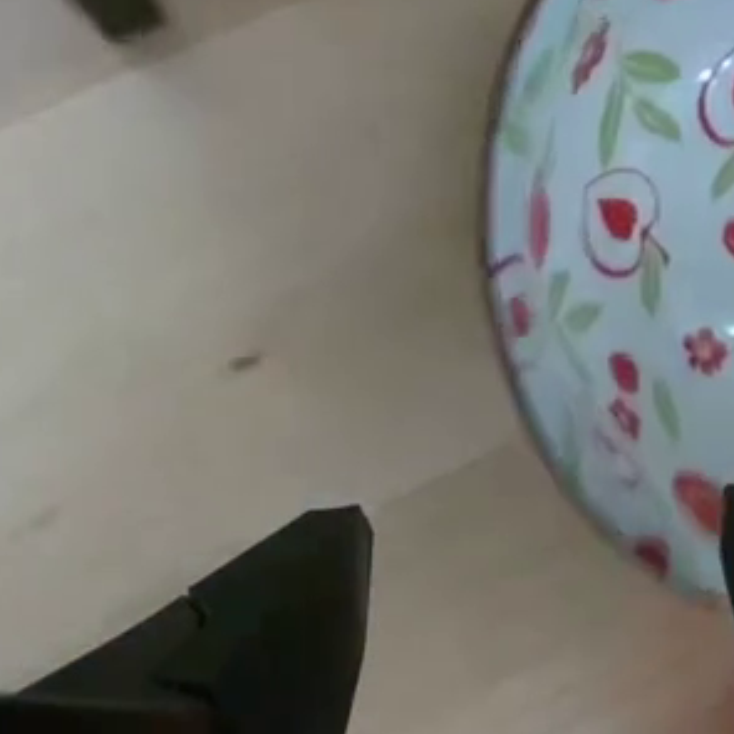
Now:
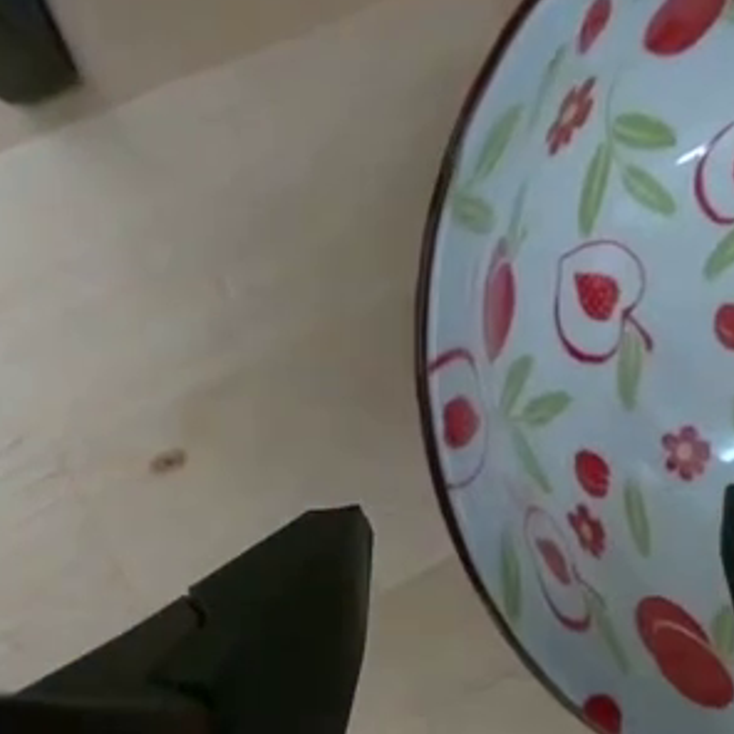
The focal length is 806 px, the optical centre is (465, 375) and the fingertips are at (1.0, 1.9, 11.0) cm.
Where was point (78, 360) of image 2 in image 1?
[162, 274]
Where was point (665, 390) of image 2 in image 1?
[683, 298]
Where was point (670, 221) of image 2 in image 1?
[679, 147]
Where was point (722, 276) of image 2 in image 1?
[728, 194]
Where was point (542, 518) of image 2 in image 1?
[589, 404]
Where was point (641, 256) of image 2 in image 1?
[654, 181]
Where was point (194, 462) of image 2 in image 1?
[269, 362]
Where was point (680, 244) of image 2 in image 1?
[689, 167]
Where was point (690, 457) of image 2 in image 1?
[709, 355]
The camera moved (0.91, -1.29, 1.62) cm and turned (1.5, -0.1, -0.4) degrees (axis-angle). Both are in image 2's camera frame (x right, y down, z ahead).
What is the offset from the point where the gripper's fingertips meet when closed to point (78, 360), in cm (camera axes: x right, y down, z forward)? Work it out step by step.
Same point in image 1: (162, 274)
Lens distortion: small
Corrected for the turn = (162, 274) rotated by (-1.5, 0.1, 0.4) degrees = (165, 293)
Parallax in x = 165 - 78 = 87 px
Pixels from centre = 165 - 465 = -300 px
Depth = (focal length * move right - pixels from centre * move ahead) / parallax = (806 * 0.91 - (-300) * 1.62) / 87 = (733.46 - (-486)) / 87 = 1219.46 / 87 = 14.0 cm
Right of the camera = (x - centre x) * depth / focal length = (78 - 465) * 14.0 / 806 = -6.7 cm
Down from the camera = (y - centre y) * depth / focal length = (360 - 375) * 14.0 / 806 = -0.3 cm
Offset = (right, down, depth) - fingertips = (-6.7, -0.3, 14.0) - (1.0, 1.9, 11.0) = (-7.7, -2.2, 3.0) cm
Is that point where the fingertips would close? no
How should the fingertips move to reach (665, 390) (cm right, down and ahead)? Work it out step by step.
Same point in image 1: (683, 298)
Lens distortion: small
Corrected for the turn = (683, 298) rotated by (-1.5, 0.1, 0.4) degrees = (685, 321)
Parallax in y = 321 - 390 = -69 px
Pixels from centre = 321 - 375 = -54 px
Depth = (focal length * move down - pixels from centre * move ahead) / parallax = (806 * (-1.29) - (-54) * 1.62) / (-69) = (-1039.74 - (-87.48)) / (-69) = -952.26 / (-69) = 13.8 cm
Right of the camera = (x - centre x) * depth / focal length = (665 - 465) * 13.8 / 806 = 3.4 cm
Down from the camera = (y - centre y) * depth / focal length = (390 - 375) * 13.8 / 806 = 0.3 cm
Offset = (right, down, depth) - fingertips = (3.4, 0.3, 13.8) - (1.0, 1.9, 11.0) = (2.4, -1.6, 2.8) cm
Is that point where the fingertips would close? no
